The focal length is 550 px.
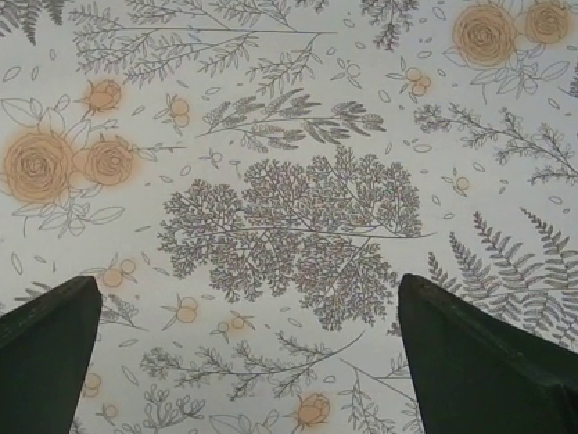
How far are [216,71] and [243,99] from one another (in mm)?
23

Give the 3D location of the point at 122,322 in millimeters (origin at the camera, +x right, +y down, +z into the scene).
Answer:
(-96, 61, 309)

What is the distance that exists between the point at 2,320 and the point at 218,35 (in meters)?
0.256

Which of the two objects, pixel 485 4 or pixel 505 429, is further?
pixel 485 4

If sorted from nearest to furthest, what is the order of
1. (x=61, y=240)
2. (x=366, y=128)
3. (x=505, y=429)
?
1. (x=505, y=429)
2. (x=61, y=240)
3. (x=366, y=128)

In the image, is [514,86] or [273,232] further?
[514,86]

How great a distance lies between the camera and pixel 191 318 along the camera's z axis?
1.028 feet

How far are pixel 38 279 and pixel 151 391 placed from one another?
0.092 metres

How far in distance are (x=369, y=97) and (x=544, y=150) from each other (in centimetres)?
11.2

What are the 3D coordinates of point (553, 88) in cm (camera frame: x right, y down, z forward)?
(16.2, -7.9, 34.4)

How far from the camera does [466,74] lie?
33.9cm

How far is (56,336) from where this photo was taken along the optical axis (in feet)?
0.370

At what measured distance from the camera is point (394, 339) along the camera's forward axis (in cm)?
32.6

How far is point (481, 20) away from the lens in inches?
13.45

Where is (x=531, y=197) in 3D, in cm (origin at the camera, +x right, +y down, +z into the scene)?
(14.7, -1.2, 34.0)

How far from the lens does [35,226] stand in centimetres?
30.6

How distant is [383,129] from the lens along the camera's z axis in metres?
0.331

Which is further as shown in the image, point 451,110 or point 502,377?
point 451,110

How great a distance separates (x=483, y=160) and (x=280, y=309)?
0.152m

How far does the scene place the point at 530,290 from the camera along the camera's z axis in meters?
0.337

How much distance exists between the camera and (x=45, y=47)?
311 millimetres

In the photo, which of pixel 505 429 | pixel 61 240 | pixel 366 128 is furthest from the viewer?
pixel 366 128

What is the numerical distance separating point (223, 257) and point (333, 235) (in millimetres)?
66
